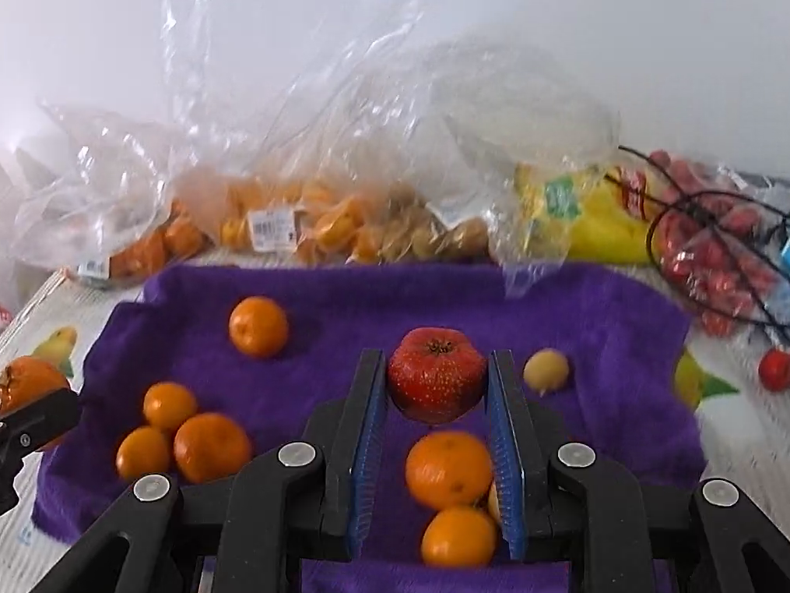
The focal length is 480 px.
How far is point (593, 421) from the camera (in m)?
0.235
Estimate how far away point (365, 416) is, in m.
0.089
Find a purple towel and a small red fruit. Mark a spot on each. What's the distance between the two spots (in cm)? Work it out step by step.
Purple towel: at (615, 328), depth ≈ 25.9 cm
Small red fruit: at (437, 372), depth ≈ 10.7 cm
Gap across the image ≈ 10.4 cm
Depth gap = 25.9 - 10.7 = 15.2 cm
Straight-line distance = √(gap across the image² + depth gap²) = √(10.4² + 15.2²) = 18.4 cm
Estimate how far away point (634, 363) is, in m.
0.236
